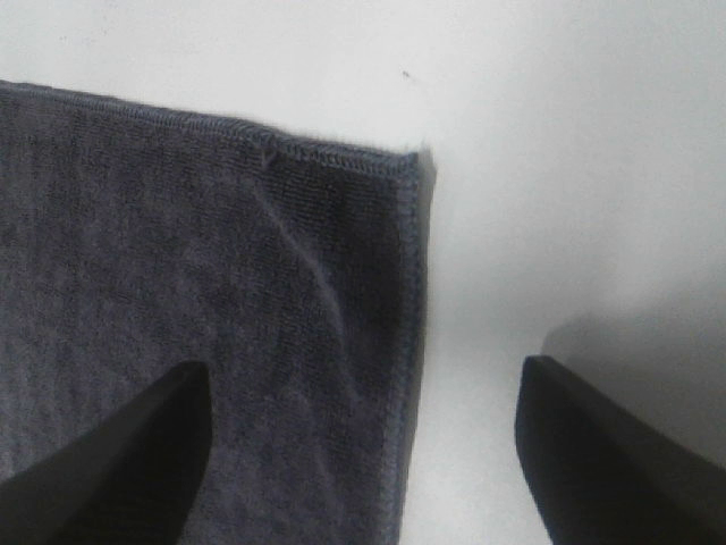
Pixel x=220, y=283 lies at roughly 18 centimeters from the camera.
Of pixel x=349, y=91 and pixel x=680, y=263, the shallower in depth is pixel x=680, y=263.
Pixel x=381, y=143 sits deeper in the scene than pixel x=180, y=372, by 3 centimeters.
The fabric at x=300, y=257 sits 16 centimeters from the camera.
Comparing how far pixel x=24, y=330 and pixel x=479, y=360 are from the camera, the farther is pixel x=24, y=330.
